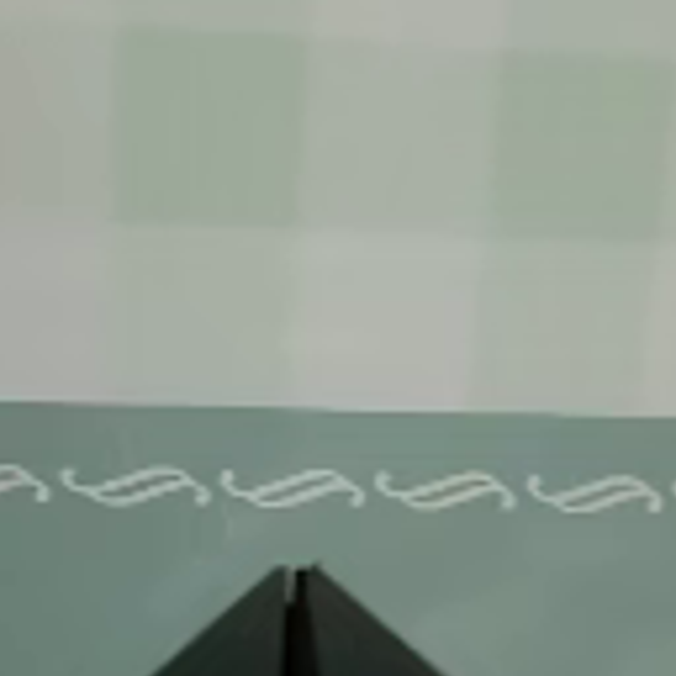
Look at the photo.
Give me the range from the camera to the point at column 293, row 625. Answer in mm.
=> 173 mm.
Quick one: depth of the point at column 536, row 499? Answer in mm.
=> 297 mm.
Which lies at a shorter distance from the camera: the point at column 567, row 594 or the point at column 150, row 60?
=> The point at column 150, row 60.
